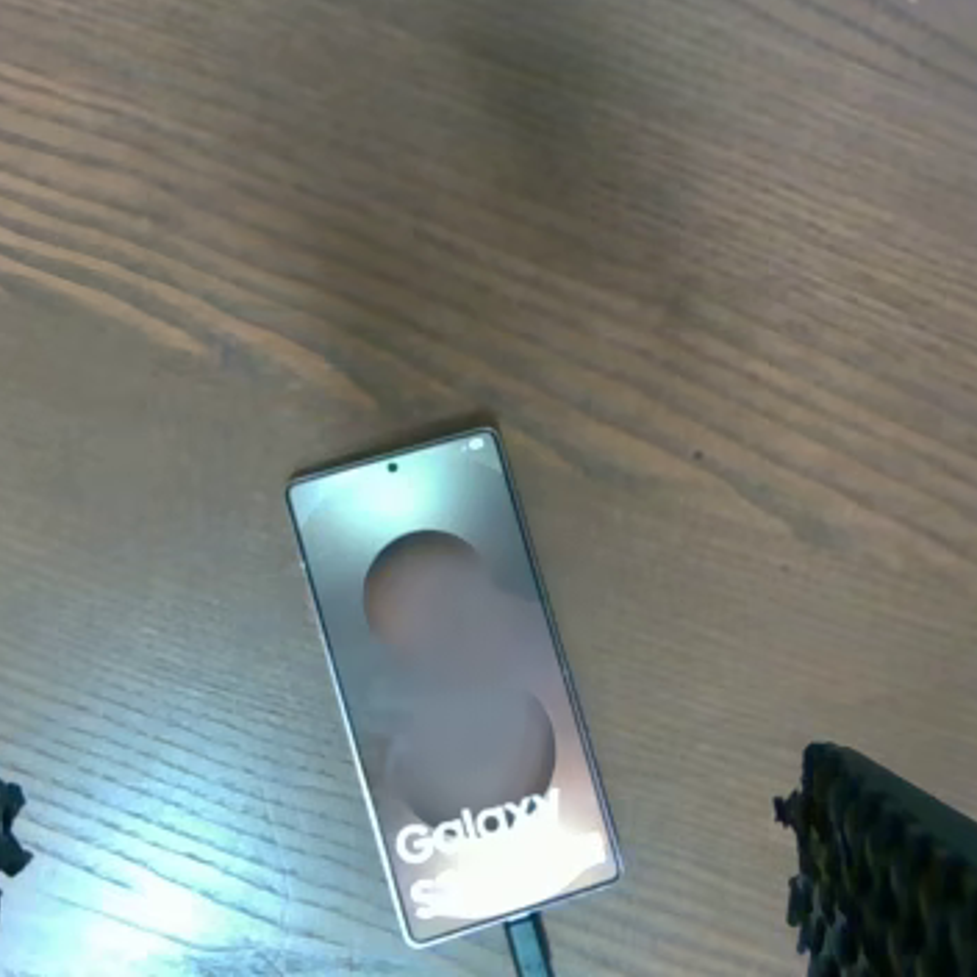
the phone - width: 7.7 centimetres
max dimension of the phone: 16.2 centimetres
